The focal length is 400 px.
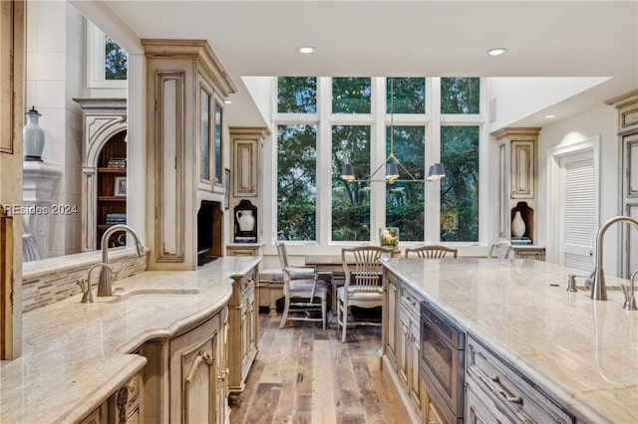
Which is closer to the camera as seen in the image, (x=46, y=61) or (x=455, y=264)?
(x=455, y=264)

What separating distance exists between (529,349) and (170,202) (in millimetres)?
2376

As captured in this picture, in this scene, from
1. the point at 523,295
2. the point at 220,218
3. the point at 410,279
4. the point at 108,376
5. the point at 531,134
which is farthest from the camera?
the point at 531,134

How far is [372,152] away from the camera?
622 cm

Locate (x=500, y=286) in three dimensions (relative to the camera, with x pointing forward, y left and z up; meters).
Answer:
(2.15, -0.98, -0.40)

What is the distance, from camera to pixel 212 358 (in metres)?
1.92

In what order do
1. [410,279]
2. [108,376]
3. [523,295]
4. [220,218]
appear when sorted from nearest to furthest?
1. [108,376]
2. [523,295]
3. [410,279]
4. [220,218]

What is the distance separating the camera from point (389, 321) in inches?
130

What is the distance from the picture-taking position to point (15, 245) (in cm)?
115

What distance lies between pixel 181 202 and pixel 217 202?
0.79m

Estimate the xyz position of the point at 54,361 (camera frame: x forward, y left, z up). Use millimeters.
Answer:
(1127, 749, -424)

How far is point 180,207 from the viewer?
2.79m

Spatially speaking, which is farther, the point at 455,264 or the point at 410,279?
the point at 455,264

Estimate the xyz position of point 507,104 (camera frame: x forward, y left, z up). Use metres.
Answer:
(5.56, -2.64, 1.51)

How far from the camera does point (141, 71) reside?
2746 mm

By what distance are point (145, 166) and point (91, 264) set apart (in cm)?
94

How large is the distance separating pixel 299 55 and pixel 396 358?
7.93ft

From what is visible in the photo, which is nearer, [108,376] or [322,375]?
[108,376]

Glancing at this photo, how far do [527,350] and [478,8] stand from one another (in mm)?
1979

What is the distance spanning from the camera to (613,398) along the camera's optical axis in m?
0.86

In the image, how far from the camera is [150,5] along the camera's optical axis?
227 centimetres

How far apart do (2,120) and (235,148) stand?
4.69 m

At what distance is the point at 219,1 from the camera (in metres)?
2.23
